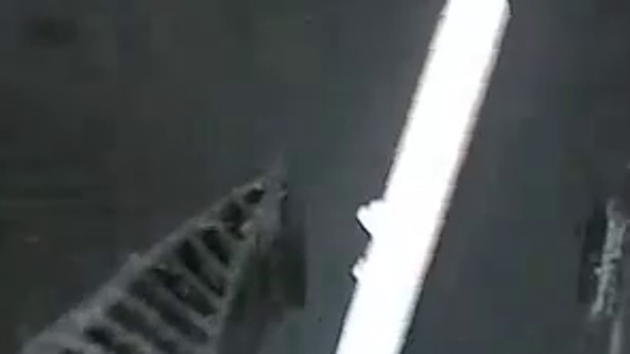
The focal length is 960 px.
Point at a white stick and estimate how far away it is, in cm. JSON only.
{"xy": [467, 39], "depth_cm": 24.0}
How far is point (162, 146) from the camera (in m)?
0.245
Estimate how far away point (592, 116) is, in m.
0.235
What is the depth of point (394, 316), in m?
0.229
